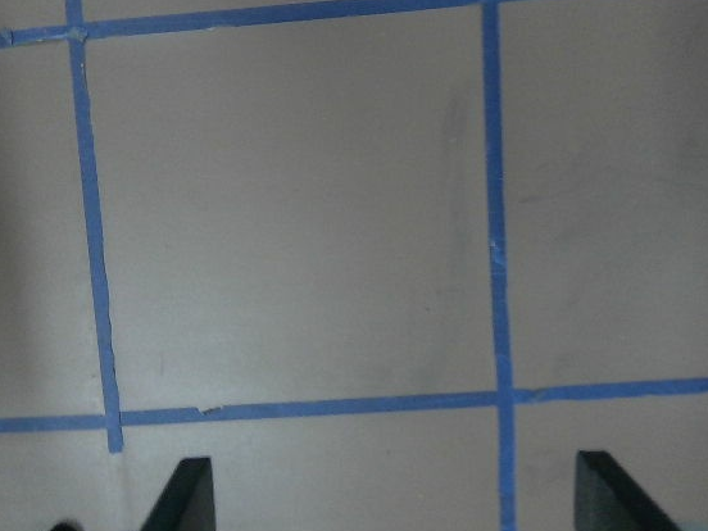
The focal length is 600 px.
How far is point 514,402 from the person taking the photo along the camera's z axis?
0.369 m

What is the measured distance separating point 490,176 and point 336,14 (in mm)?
128

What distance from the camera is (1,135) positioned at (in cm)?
35.1

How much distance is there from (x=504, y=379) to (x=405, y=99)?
179 millimetres

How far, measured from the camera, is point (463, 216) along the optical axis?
353 mm

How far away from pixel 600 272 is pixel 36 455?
370 millimetres

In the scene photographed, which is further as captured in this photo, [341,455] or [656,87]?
[341,455]

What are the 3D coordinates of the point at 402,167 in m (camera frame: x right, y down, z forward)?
(0.028, -0.058, 0.349)

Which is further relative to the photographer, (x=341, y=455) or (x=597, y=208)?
(x=341, y=455)

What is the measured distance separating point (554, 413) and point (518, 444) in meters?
0.029

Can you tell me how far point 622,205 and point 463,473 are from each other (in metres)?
0.190

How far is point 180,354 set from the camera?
0.369 meters

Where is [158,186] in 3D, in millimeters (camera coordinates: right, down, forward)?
(-117, -47, 354)

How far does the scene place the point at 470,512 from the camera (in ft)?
1.249

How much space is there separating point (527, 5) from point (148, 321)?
0.953 feet

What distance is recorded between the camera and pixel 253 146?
349 millimetres

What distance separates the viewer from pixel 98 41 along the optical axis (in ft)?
1.122

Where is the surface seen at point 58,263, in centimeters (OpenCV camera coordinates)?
(-18.1, -0.1, 36.2)

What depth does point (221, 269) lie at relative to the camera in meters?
0.361

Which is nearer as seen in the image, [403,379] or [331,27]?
[331,27]

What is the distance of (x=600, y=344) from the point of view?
36.3cm
